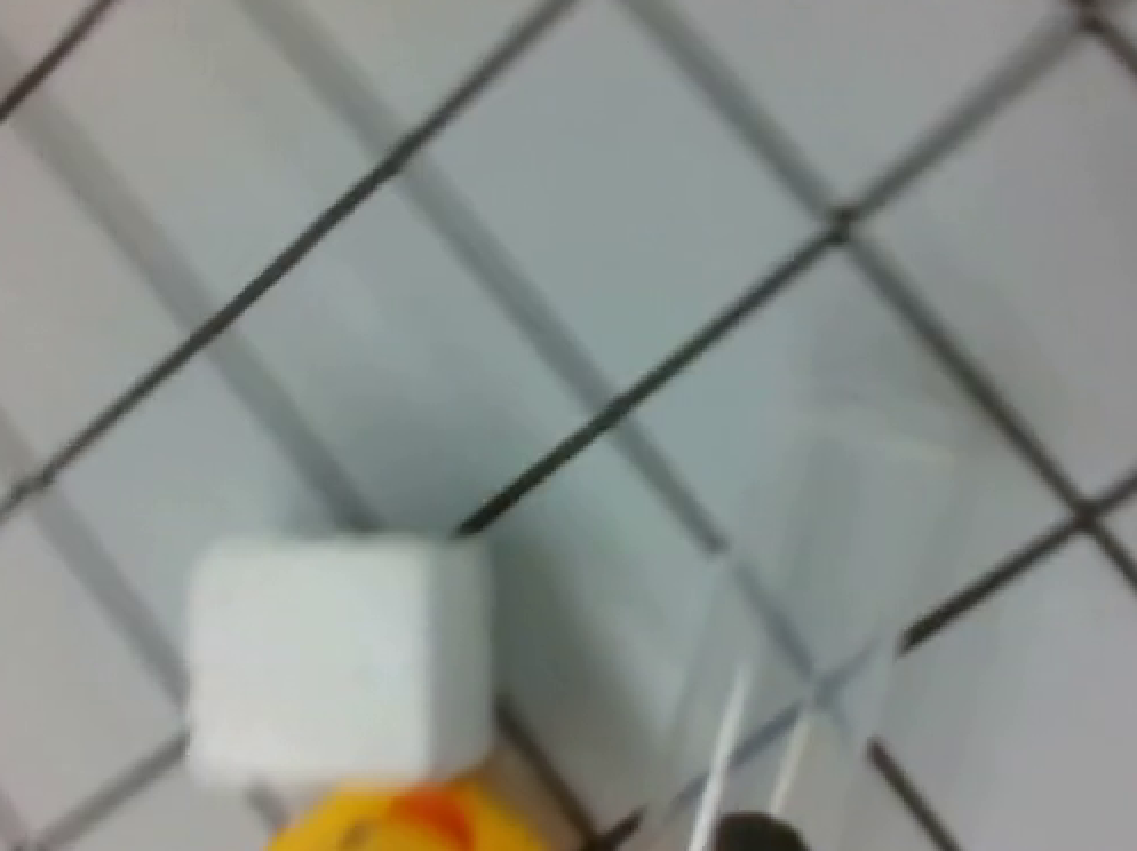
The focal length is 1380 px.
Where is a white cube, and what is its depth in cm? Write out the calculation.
Location: (339, 653)
Edges: (189, 665), (489, 659)
Size in pixels = sqrt((489 - 189)^2 + (665 - 659)^2) = 300 px
Actual size: about 4.5 cm
Depth = focal length * actual size / size in pixels = 1380 * 4.5 / 300 = 20.7 cm
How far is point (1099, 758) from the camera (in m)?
0.200
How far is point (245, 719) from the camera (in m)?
0.202
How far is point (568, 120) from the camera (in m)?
0.217
